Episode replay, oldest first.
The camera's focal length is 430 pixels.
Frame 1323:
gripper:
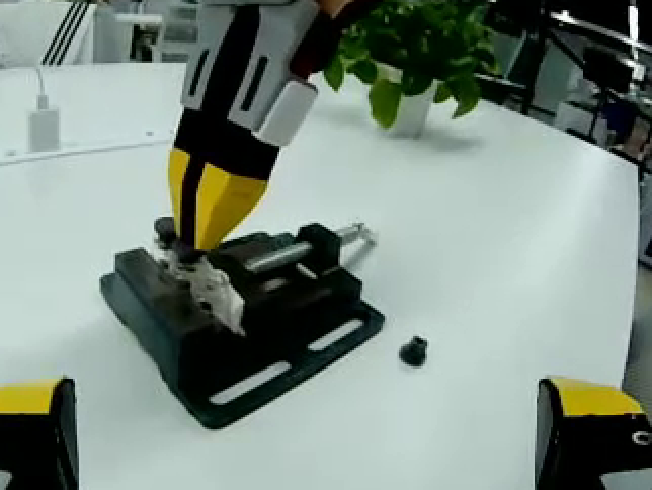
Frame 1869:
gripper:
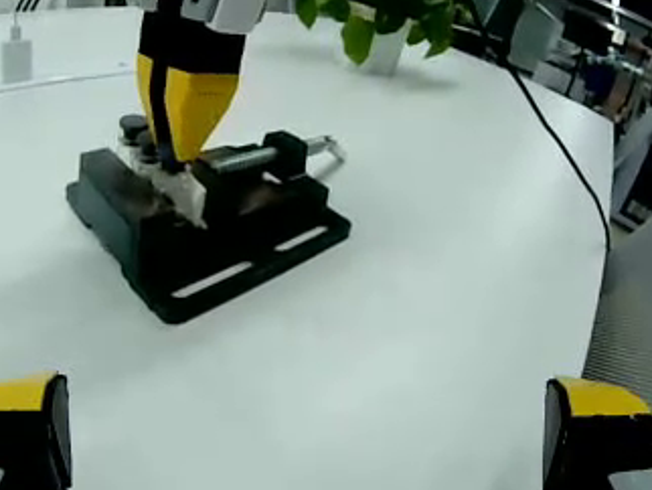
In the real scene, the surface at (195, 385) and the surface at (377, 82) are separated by 687mm, point to point.
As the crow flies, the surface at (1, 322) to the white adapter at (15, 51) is 365mm.
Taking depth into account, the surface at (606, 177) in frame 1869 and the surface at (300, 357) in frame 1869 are 704mm apart.
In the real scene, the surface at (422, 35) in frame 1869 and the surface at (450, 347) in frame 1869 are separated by 712mm, point to point.
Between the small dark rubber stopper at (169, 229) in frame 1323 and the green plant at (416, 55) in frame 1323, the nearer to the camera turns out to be the small dark rubber stopper.
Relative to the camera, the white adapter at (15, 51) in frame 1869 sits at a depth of 344mm.
